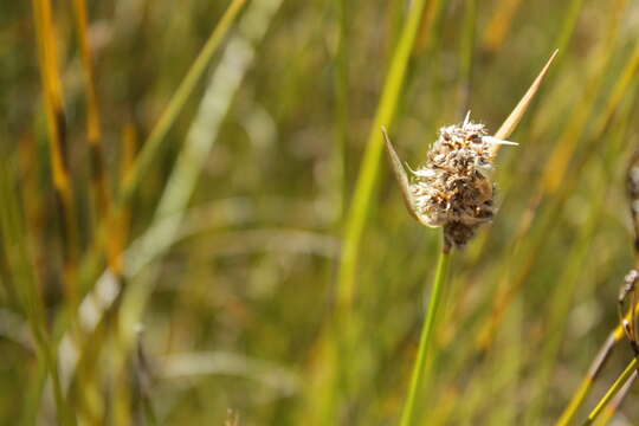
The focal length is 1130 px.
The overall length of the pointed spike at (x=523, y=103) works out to 18 mm.
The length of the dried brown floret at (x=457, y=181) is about 20 mm.
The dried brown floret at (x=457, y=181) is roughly 13 mm across.
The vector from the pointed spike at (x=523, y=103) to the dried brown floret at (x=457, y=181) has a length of 16 mm.
